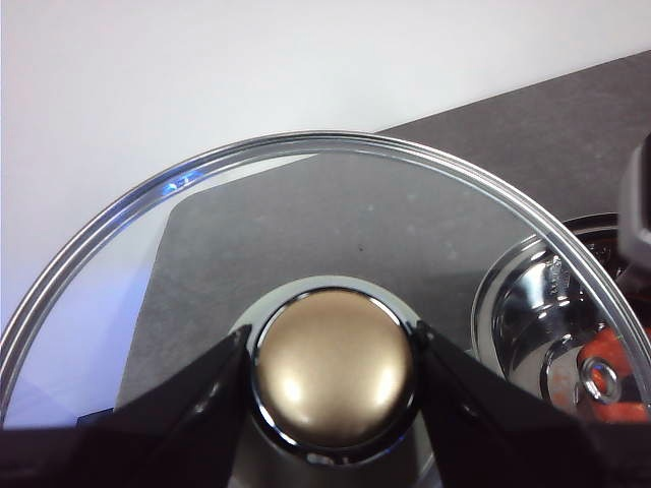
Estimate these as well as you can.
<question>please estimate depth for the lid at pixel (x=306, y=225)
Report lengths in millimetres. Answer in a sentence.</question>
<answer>From the lens, the lid at pixel (x=306, y=225) is about 735 millimetres away.</answer>
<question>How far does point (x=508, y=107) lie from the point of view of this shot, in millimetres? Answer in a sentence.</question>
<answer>The z-distance from the camera to point (x=508, y=107) is 777 millimetres.</answer>
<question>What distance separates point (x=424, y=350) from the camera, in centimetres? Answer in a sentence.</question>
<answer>The camera sees point (x=424, y=350) at a depth of 11 centimetres.</answer>
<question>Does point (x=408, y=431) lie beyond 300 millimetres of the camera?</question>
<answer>nope</answer>
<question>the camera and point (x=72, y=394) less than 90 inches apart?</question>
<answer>yep</answer>
